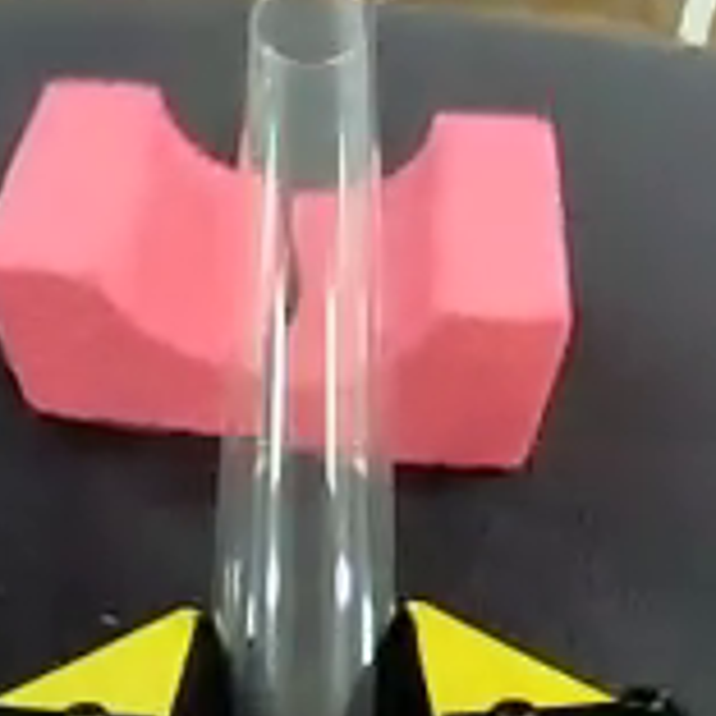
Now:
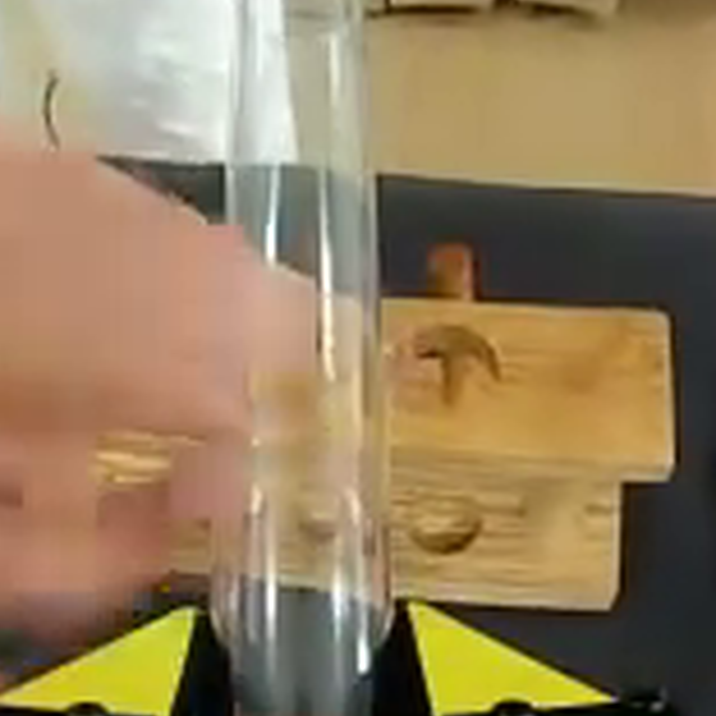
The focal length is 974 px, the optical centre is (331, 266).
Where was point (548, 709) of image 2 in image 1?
on the gripper
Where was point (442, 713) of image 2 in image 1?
on the gripper
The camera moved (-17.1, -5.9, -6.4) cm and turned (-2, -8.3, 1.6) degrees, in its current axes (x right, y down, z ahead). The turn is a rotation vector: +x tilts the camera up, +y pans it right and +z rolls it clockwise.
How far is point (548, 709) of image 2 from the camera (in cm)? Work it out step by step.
Same point in image 1: it moves with the camera, so can't triangulate
Depth ≈ 8.3 cm
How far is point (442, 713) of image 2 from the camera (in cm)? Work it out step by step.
Same point in image 1: it moves with the camera, so can't triangulate
Depth ≈ 8.3 cm
